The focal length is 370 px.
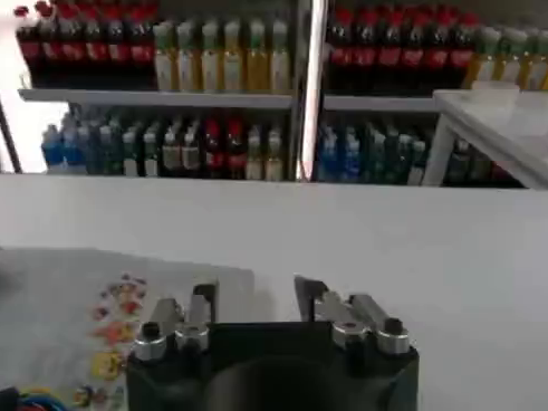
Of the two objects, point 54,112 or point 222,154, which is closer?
point 222,154

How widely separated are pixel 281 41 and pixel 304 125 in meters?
0.256

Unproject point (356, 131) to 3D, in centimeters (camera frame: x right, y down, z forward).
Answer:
(29.3, -26.5, 134.9)

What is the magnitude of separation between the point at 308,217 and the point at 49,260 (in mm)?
260

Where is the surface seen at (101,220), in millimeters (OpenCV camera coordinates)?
(-189, 16, 391)

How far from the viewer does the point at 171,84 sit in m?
1.157

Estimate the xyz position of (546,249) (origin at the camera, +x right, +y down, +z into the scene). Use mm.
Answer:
(276, 45, 390)

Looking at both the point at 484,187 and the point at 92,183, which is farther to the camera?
the point at 484,187

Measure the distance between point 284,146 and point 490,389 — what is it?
3.576 feet

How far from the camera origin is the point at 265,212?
421 mm

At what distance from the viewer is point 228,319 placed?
283 millimetres

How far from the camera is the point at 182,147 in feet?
4.065

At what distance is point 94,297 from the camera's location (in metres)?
0.273

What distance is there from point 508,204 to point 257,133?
3.051 feet

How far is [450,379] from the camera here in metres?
0.251

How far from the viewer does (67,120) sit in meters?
1.384

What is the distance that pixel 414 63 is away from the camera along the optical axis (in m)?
1.135

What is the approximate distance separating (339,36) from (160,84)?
56.8 cm

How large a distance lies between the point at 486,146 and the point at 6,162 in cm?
228.6

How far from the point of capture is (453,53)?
1122mm

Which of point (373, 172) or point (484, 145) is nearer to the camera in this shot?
point (484, 145)

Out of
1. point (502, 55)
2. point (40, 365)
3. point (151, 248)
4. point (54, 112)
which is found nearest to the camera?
point (40, 365)

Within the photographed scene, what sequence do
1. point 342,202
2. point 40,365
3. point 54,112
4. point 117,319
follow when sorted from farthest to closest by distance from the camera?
point 54,112 > point 342,202 > point 117,319 > point 40,365
